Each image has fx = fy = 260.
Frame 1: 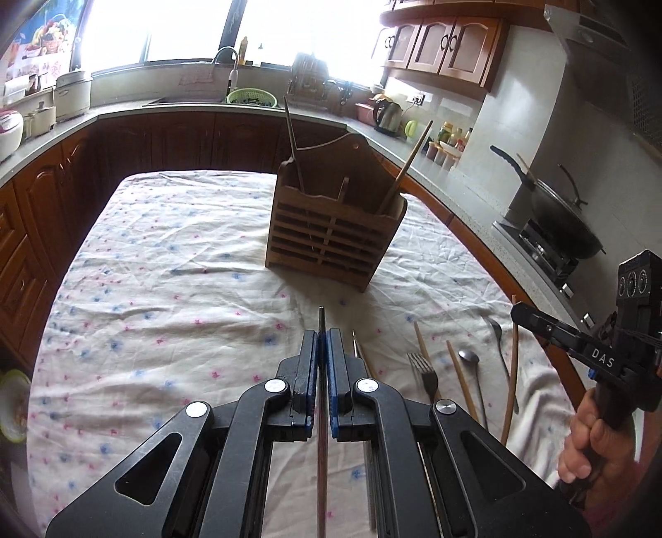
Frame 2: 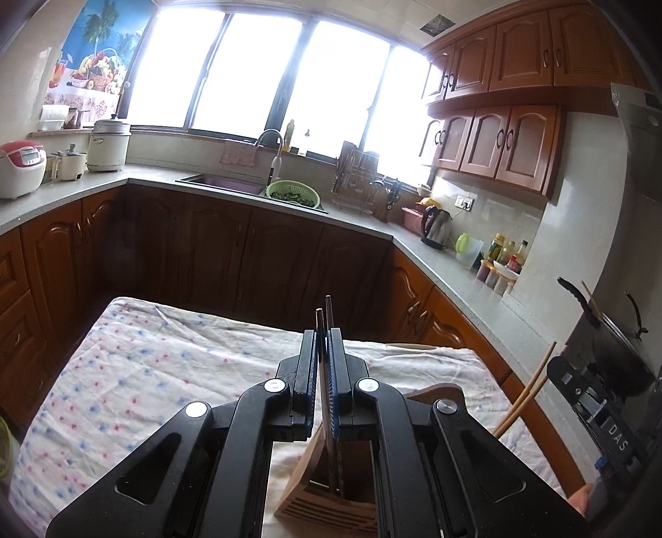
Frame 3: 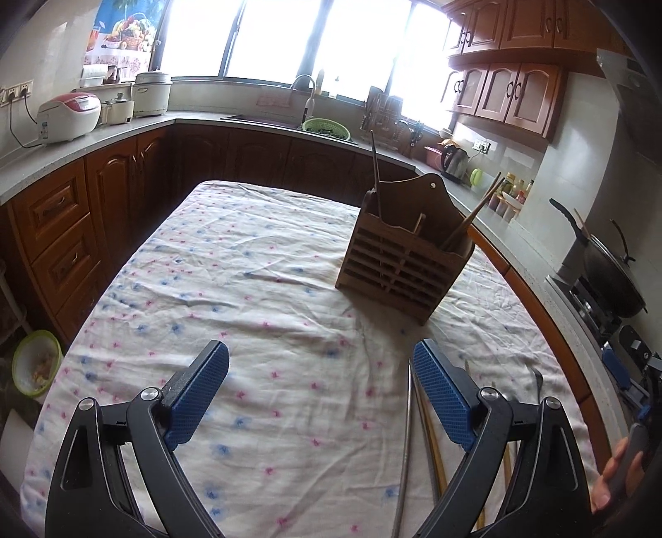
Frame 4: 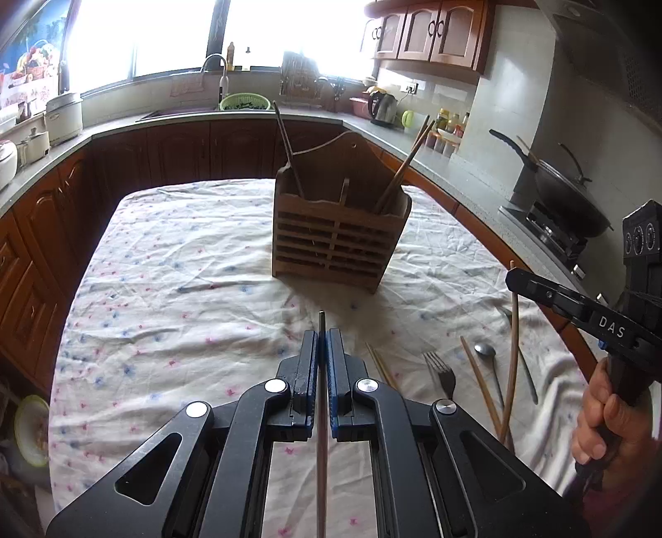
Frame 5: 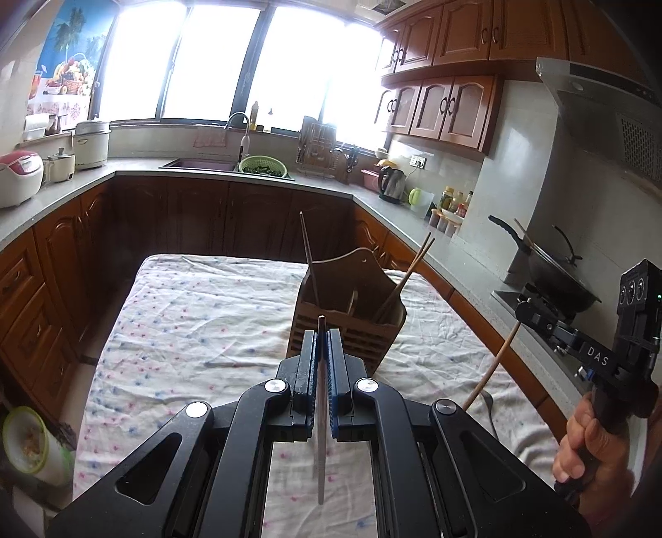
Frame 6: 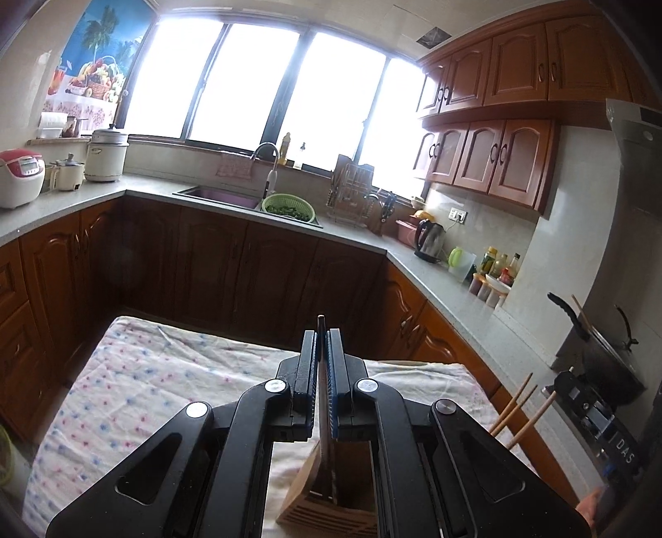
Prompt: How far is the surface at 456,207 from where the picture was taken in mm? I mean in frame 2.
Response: 1567

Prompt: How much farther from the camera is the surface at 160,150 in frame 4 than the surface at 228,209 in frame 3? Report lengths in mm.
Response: 587

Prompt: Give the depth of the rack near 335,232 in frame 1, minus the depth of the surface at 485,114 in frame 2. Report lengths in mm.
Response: -648

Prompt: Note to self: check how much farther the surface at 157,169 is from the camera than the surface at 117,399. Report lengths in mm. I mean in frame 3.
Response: 977

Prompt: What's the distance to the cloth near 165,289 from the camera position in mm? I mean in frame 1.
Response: 261

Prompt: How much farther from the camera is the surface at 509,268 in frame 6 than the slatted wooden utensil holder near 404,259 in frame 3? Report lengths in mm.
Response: 694

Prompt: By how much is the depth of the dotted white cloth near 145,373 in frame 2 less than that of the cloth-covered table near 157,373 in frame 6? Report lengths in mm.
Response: 45

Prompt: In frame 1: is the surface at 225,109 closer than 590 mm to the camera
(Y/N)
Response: N

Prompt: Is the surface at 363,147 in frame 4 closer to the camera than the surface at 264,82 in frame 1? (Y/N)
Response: Y

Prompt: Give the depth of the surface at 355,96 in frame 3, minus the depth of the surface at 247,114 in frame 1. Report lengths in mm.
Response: 572

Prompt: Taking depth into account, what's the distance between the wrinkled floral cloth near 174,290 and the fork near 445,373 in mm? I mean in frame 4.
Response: 342

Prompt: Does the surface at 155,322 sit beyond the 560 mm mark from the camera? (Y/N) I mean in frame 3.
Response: N

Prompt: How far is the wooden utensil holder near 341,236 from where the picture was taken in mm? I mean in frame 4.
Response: 289

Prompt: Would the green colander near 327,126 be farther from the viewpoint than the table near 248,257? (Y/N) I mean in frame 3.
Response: Y

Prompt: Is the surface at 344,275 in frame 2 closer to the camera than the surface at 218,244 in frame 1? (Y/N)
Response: N

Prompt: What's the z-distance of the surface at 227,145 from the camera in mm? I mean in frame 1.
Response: 1186

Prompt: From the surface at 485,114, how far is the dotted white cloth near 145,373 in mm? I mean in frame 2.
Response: 1623

